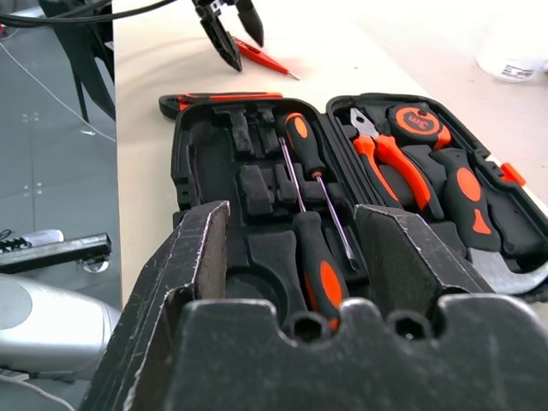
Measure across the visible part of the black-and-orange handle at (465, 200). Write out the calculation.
Physical span: about 3.5 cm
Edges: (445, 208), (484, 194)
Span in pixels = sqrt((484 - 445)^2 + (208 - 194)^2) = 41 px
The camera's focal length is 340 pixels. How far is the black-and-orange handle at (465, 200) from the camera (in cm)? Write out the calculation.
Depth = focal length * physical span / span in pixels = 340 * 3.5 / 41 = 29.0 cm
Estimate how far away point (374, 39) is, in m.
0.548
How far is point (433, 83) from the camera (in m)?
0.470
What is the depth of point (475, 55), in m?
0.521
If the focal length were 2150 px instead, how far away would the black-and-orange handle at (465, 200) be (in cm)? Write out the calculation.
Depth = focal length * physical span / span in pixels = 2150 * 3.5 / 41 = 183.5 cm
